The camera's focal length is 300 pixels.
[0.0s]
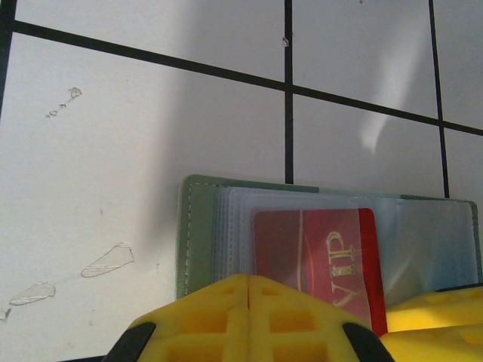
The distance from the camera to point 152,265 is 97 mm.
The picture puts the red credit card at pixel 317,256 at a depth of 108 mm.
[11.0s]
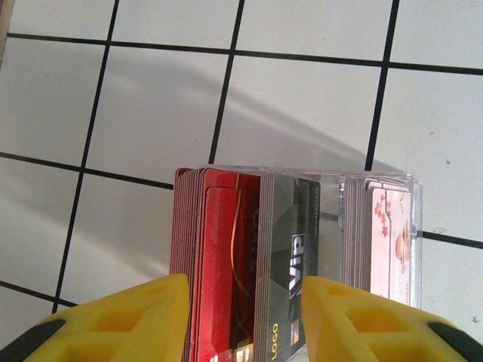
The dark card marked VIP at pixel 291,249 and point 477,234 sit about 116 mm from each other.
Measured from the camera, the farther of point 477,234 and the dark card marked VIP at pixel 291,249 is point 477,234.
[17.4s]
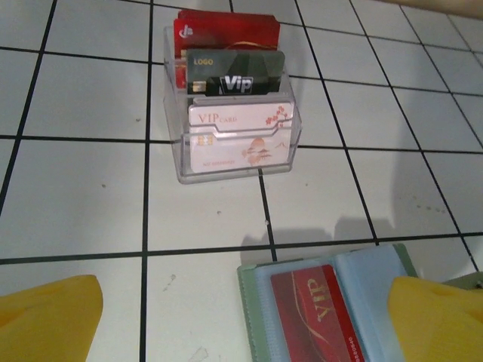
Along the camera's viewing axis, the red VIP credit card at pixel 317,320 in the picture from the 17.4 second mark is 211 mm out.
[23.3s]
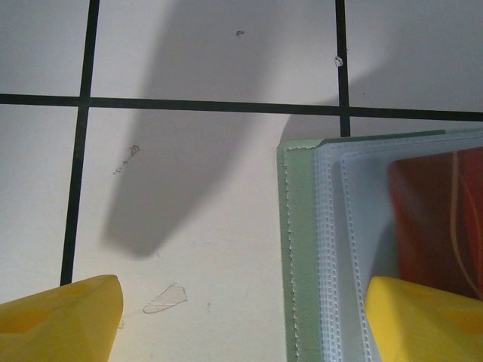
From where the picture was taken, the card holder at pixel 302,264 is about 106 mm away.
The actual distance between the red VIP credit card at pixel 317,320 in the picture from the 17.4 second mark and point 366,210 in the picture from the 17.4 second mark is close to 120 mm.
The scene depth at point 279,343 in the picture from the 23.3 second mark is 102 mm.
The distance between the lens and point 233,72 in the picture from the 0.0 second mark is 118 mm.
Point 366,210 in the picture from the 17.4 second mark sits 282 mm from the camera.
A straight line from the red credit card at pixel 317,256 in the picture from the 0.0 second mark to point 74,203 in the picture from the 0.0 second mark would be 83 mm long.
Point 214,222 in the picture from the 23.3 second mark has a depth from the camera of 107 mm.
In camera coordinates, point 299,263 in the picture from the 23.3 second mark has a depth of 106 mm.
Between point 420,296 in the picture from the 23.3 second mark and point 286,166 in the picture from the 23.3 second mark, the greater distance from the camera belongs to point 286,166 in the picture from the 23.3 second mark.
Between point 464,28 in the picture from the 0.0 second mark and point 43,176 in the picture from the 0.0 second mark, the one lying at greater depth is point 464,28 in the picture from the 0.0 second mark.
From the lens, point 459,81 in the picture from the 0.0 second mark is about 178 mm away.
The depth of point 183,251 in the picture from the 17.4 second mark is 225 mm.
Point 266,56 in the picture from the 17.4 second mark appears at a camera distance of 253 mm.
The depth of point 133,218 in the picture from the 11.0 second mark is 214 mm.
